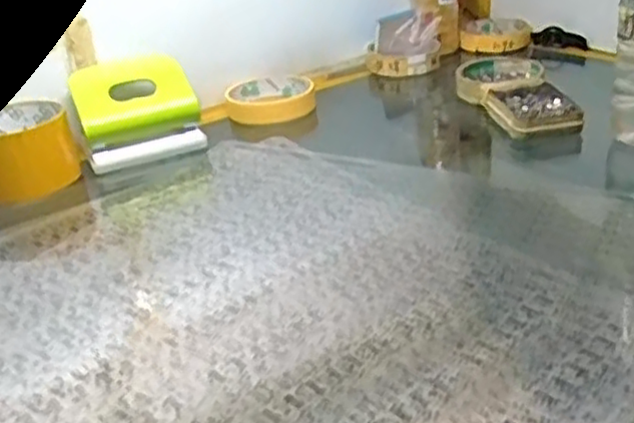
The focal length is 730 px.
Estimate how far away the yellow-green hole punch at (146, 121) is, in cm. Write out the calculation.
Edge pixels: (80, 124), (196, 95)
Actual size ~ 10.5 cm
Size in the image = sqrt((196 - 80)**2 + (124 - 95)**2) = 120 px
Distance = focal length * actual size / size in the image = 730 * 10.5 / 120 = 63.9 cm
